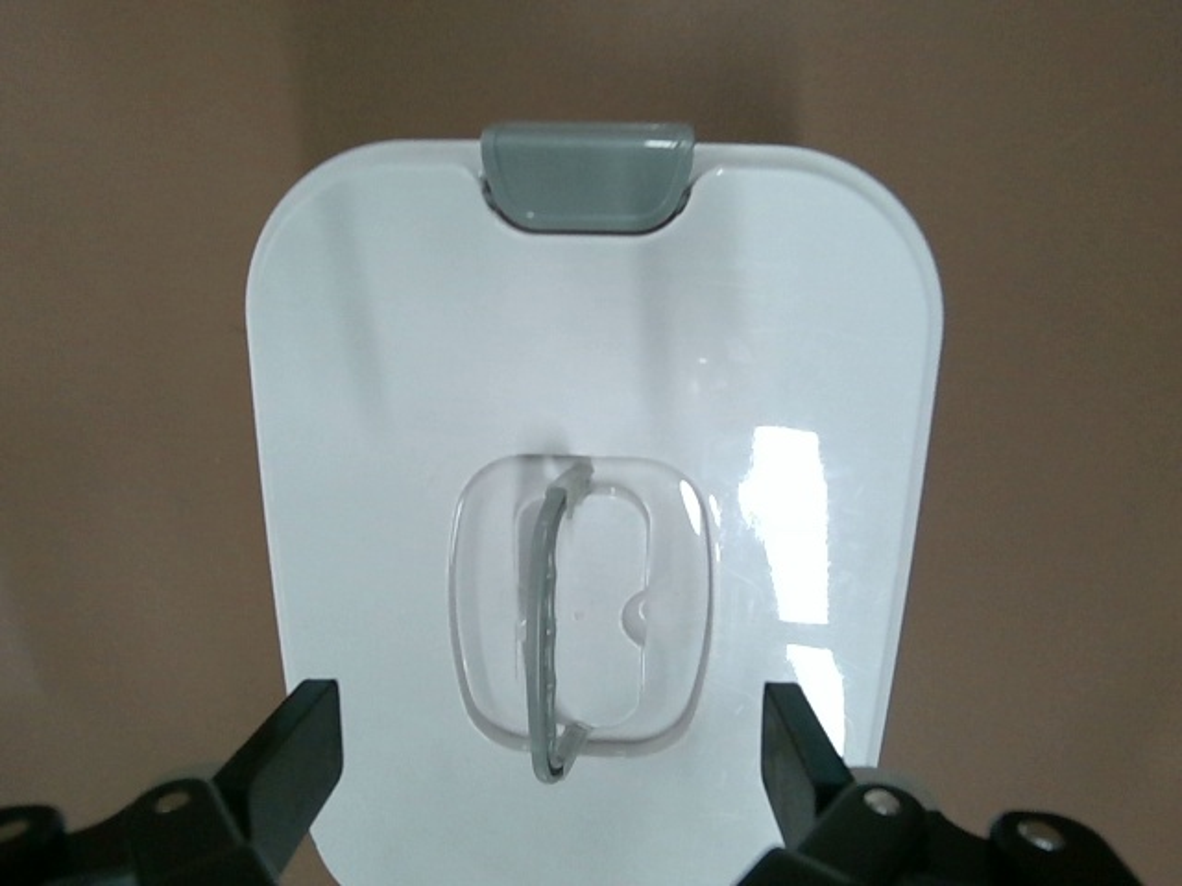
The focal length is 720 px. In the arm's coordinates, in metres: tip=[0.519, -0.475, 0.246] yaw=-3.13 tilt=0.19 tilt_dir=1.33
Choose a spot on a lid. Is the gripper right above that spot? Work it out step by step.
Lid: pixel (593, 475)
Spot straight below the gripper: (580, 552)
Gap right in the picture ≈ 0.005 m
Gap up in the picture ≈ 0.029 m
Picture right, in the arm's axes = (cos(yaw), sin(yaw)) = (cos(-3.13), sin(-3.13)) = (-1.000, -0.012)
Picture up, in the arm's axes = (-sin(yaw), cos(yaw)) = (0.012, -1.000)
Move = gap right × picture right + gap up × picture up = 0.005 × (-1.000, -0.012) + 0.029 × (0.012, -1.000) = (-0.005, -0.029) m
Goal = tip + move = (0.519, -0.475) + (-0.005, -0.029) = (0.514, -0.504) m
Length of the move = √((-0.005)² + (-0.029)²) = 0.029 m
Lined up (within 0.02 m)? 0.029 ≥ 0.02, so no
